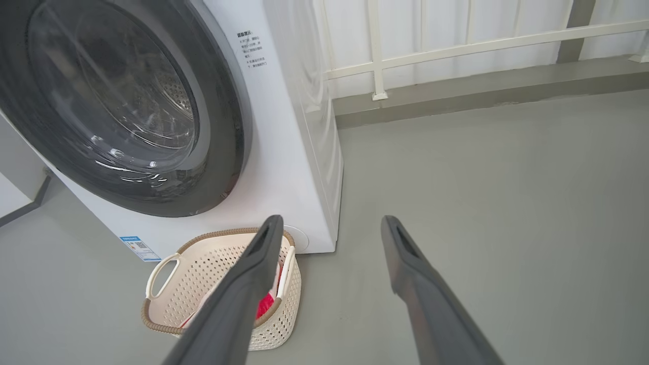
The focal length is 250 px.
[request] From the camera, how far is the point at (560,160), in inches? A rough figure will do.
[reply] 30
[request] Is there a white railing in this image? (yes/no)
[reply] yes
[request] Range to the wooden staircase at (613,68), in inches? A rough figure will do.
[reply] not in the image
